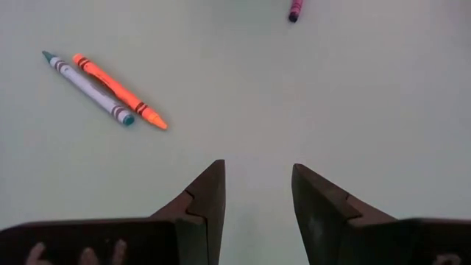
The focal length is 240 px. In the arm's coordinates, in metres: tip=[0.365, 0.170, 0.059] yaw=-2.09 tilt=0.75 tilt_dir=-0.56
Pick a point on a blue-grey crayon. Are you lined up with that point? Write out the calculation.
Blue-grey crayon: pixel (89, 87)
Going straight down, the gripper lands at: (251, 192)
Offset right in the picture ≈ -0.118 m
Offset up in the picture ≈ 0.071 m
Picture right, in the arm's axes = (cos(yaw), sin(yaw)) = (cos(-2.09), sin(-2.09)) = (-0.496, -0.868)
Picture up, in the arm's axes = (-sin(yaw), cos(yaw)) = (0.868, -0.496)
Move = offset right × picture right + offset up × picture up = -0.118 × (-0.496, -0.868) + 0.071 × (0.868, -0.496) = (0.120, 0.067) m
Goal = tip + move = (0.365, 0.170) + (0.120, 0.067) = (0.485, 0.237) m
Distance to move = √(0.120² + 0.067²) = 0.137 m
Lined up (within 0.02 m)? 0.137 ≥ 0.02, so no
